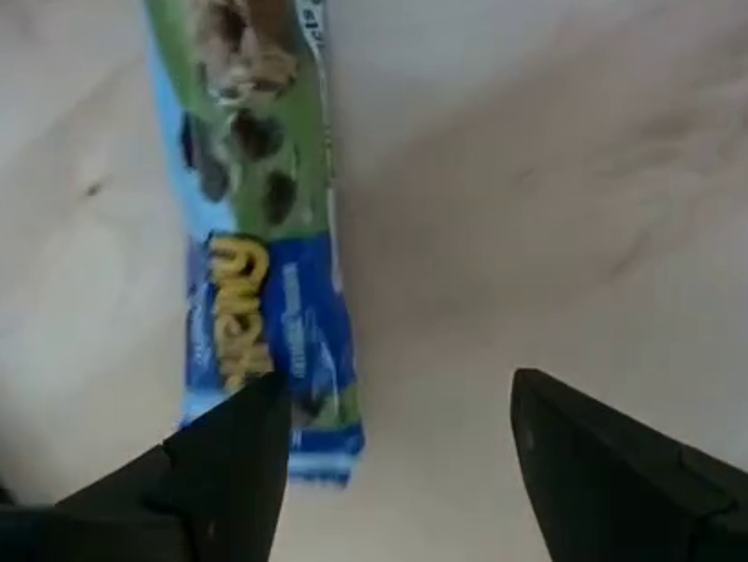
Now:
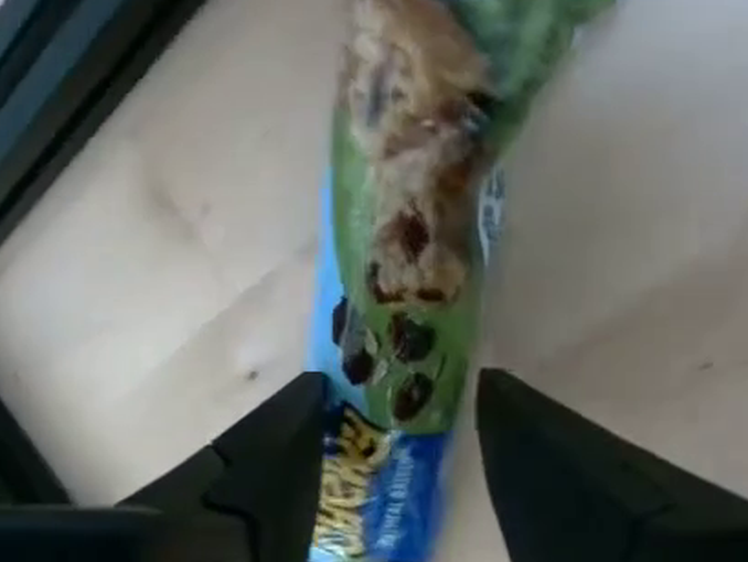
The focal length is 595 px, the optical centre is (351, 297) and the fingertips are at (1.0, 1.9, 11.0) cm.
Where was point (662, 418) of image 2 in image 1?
[488, 226]
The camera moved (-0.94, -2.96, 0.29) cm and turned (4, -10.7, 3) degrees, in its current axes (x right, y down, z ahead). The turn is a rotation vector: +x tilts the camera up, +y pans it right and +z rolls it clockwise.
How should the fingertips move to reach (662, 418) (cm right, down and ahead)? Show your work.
Same point in image 1: (488, 226)
Lens distortion: small
Without the rotation = (488, 226) rotated by (-4, 10.7, -3) degrees = (607, 254)
Parallax in y = 254 − 418 = -164 px
Pixels from centre = 254 − 297 = -43 px
Depth = (focal length × move down − pixels from centre × move ahead) / parallax = (595 × (-2.96) − (-43) × 0.29) / (-164) = (-1761.2 − (-12.47)) / (-164) = -1748.73 / (-164) = 10.7 cm
Right of the camera = (x − centre x) × depth / focal length = (662 − 351) × 10.7 / 595 = 5.6 cm
Down from the camera = (y − centre y) × depth / focal length = (418 − 297) × 10.7 / 595 = 2.2 cm
From the fingertips = (right, down, depth) − fingertips = (5.6, 2.2, 10.7) − (1.0, 1.9, 11.0) = (4.6, 0.3, -0.3) cm
Between the fingers? maybe
